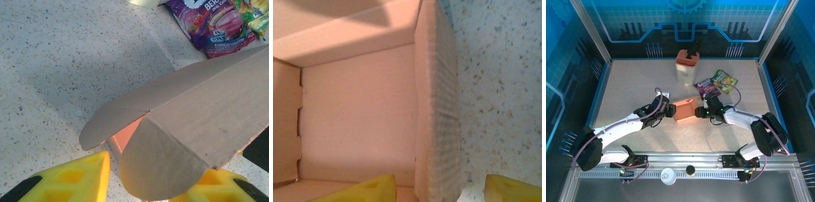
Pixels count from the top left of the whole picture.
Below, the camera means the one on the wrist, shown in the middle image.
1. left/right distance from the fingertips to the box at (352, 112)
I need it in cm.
left: 6.8
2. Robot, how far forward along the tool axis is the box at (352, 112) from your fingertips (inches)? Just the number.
2.9
